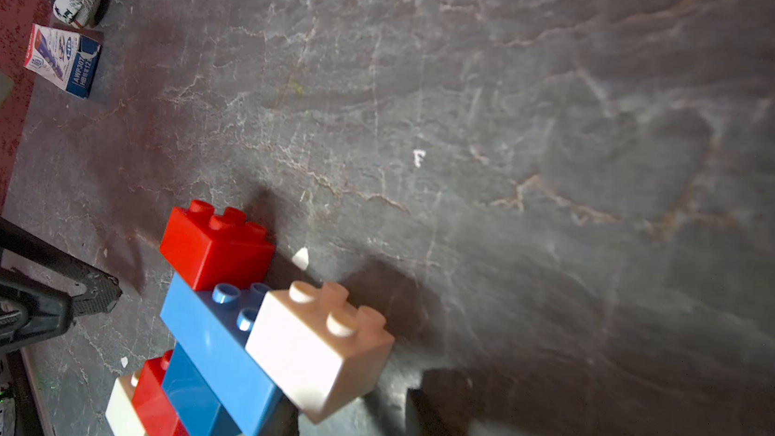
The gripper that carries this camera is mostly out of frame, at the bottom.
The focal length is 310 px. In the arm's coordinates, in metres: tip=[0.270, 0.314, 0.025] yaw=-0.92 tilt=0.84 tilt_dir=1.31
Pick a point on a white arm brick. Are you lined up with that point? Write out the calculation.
White arm brick: pixel (316, 347)
Where the gripper would land if it went straight down: (371, 401)
Error right in the picture ≈ 0.002 m
Error up in the picture ≈ 0.021 m
Picture right, in the arm's axes = (cos(yaw), sin(yaw)) = (cos(-0.92), sin(-0.92)) = (0.606, -0.796)
Picture up, in the arm's axes = (-sin(yaw), cos(yaw)) = (0.796, 0.606)
Move = error right × picture right + error up × picture up = 0.002 × (0.606, -0.796) + 0.021 × (0.796, 0.606) = (0.018, 0.011) m
Target = tip + move = (0.270, 0.314) + (0.018, 0.011) = (0.288, 0.325) m
Length of the move = √(0.018² + 0.011²) = 0.021 m
Lined up (within 0.02 m)? 0.021 ≥ 0.02, so no
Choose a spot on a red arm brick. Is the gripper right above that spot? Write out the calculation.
Red arm brick: pixel (215, 250)
Where the gripper would land if it went straight down: (371, 401)
Error right in the picture ≈ -0.046 m
Error up in the picture ≈ 0.048 m
Picture right, in the arm's axes = (cos(yaw), sin(yaw)) = (cos(-0.92), sin(-0.92)) = (0.606, -0.796)
Picture up, in the arm's axes = (-sin(yaw), cos(yaw)) = (0.796, 0.606)
Move = error right × picture right + error up × picture up = -0.046 × (0.606, -0.796) + 0.048 × (0.796, 0.606) = (0.010, 0.066) m
Target = tip + move = (0.270, 0.314) + (0.010, 0.066) = (0.280, 0.380) m
Length of the move = √(0.010² + 0.066²) = 0.067 m
Lined up (within 0.02 m)? 0.067 ≥ 0.02, so no
